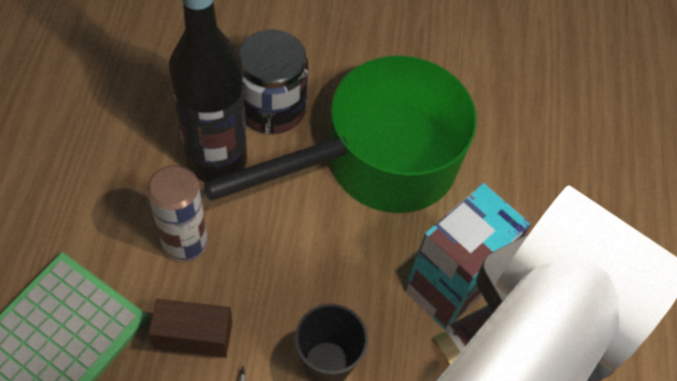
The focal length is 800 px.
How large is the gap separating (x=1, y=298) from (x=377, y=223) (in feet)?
1.442

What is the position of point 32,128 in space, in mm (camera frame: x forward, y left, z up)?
(1002, 385, 78)

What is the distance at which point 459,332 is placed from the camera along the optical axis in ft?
2.308

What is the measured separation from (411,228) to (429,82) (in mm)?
185

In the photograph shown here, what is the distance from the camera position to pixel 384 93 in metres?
1.036

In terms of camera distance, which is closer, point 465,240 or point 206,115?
point 465,240

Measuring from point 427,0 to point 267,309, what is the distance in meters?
0.520

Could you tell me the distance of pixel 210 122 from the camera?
2.840 feet

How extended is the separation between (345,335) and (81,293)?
29.7 centimetres

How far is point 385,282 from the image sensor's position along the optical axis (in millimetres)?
931

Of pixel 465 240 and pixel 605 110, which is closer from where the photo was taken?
pixel 465 240

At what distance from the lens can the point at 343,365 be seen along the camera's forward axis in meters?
0.874

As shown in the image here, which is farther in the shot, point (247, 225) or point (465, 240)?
point (247, 225)

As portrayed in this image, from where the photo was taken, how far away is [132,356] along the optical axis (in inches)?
34.13

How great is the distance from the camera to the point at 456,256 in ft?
2.585

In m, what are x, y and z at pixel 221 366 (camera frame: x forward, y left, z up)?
(0.868, 0.127, -0.192)

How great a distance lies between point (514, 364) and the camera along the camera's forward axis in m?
0.376
